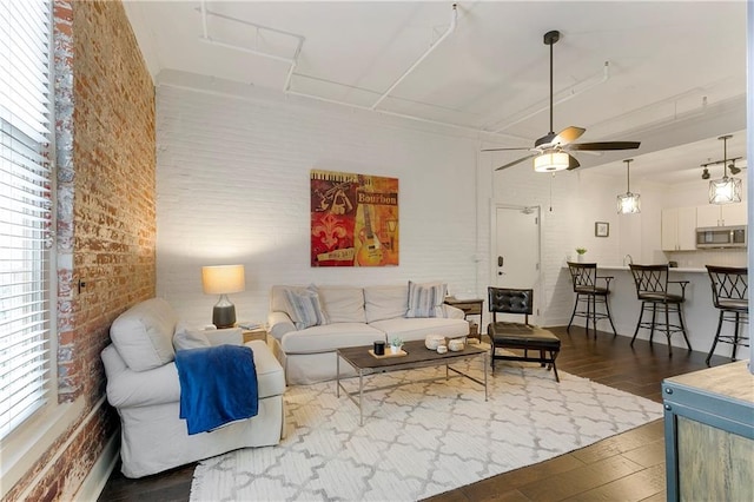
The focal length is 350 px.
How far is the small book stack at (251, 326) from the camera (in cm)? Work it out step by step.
Edges: (237, 326), (263, 326)
Physical size ≈ 27.2 cm
Size in pixels = 263 - 237 = 26 px
Distance = focal length * physical size / size in pixels = 350 * 27.2 / 26 = 366.2 cm
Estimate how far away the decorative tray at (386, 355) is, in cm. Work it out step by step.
Edges: (370, 354), (407, 353)
Physical size ≈ 31.0 cm
Size in pixels = sqrt((407 - 370)^2 + (354 - 353)^2) = 37 px
Distance = focal length * physical size / size in pixels = 350 * 31.0 / 37 = 293.2 cm
